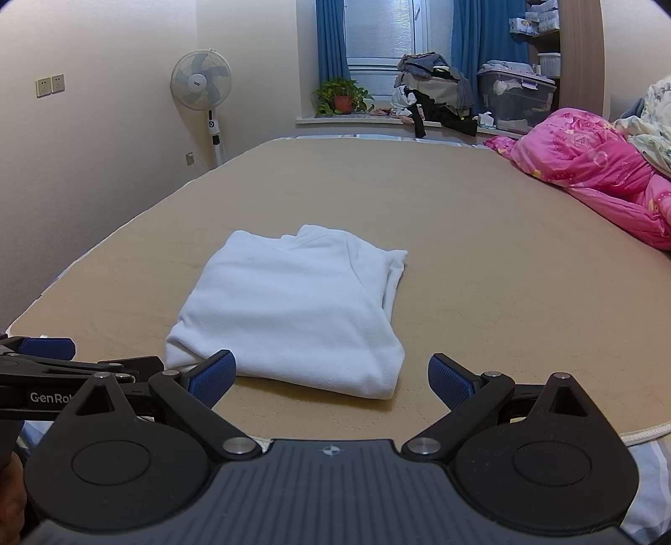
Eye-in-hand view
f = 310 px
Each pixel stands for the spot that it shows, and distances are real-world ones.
Judging from the image, how far is the point at (146,234) from the point at (426,381)?
=> 63.1 cm
Judging from the image, how far is the point at (138,53) from the point at (113,67)?
=> 22.6 cm
Judging from the image, how far is the point at (568,153) from the point at (406,64)?
=> 152.2 cm
Is the point at (146,234) nearer the camera than the point at (113,67) is? Yes or no?
=> yes
The point at (111,266) is how far from the camera?
=> 49.2 cm
Estimate how far from the lens the point at (426,381) is.
=> 28.6 cm
Can you tell how far the point at (568,153) is from the camera?
=> 82.1 cm
Check if the point at (406,64) is closer to camera than the point at (138,53). Yes or no?
=> no
